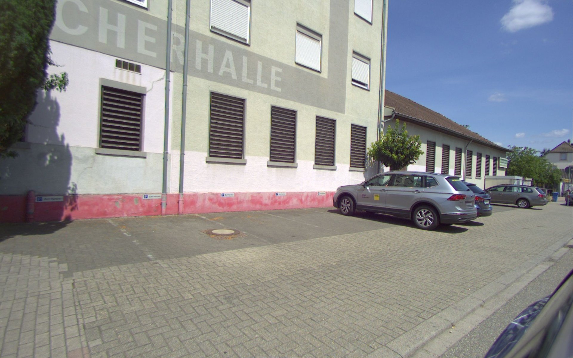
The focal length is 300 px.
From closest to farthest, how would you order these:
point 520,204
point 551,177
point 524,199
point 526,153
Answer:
point 524,199 → point 520,204 → point 526,153 → point 551,177

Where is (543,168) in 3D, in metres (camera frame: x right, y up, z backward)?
(30.75, 0.86, -34.99)

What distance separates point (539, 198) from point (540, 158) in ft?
74.4

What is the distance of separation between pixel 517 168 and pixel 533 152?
837cm

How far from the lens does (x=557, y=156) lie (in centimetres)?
6538

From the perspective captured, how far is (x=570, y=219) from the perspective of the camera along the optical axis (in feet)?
43.2

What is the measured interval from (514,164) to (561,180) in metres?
9.19

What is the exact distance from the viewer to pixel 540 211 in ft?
54.7

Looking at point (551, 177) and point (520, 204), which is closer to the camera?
point (520, 204)

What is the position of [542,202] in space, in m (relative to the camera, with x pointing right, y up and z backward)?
(16.26, -1.62, -18.54)

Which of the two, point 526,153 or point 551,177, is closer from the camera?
point 526,153

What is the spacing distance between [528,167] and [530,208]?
22.5 m

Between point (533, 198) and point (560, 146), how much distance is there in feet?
212

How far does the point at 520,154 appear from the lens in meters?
36.9

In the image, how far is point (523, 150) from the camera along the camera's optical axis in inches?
1467

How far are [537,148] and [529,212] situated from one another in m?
27.1

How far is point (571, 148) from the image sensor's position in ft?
209

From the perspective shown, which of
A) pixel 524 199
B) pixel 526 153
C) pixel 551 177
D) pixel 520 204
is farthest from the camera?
pixel 551 177

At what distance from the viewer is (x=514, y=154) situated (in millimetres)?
36614

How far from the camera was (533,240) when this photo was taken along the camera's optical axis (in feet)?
26.5

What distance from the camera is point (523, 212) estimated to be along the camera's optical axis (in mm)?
16099

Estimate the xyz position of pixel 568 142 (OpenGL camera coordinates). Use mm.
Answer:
(62397, 7058, -64782)
